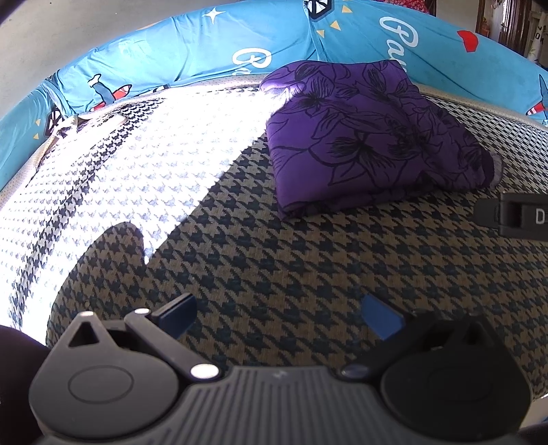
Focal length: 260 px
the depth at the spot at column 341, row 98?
28.2 centimeters or so.
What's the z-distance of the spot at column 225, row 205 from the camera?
Maybe 25.6 centimeters.
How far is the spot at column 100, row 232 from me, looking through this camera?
It's roughly 24.6 centimeters from the lens.
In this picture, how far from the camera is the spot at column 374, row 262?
About 20.6 centimeters from the camera.
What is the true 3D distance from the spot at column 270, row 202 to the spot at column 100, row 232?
20.3 centimeters or so.
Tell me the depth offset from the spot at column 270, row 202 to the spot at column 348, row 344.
That's about -8.8 centimeters.
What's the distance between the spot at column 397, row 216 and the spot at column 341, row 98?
Around 16.6 centimeters.
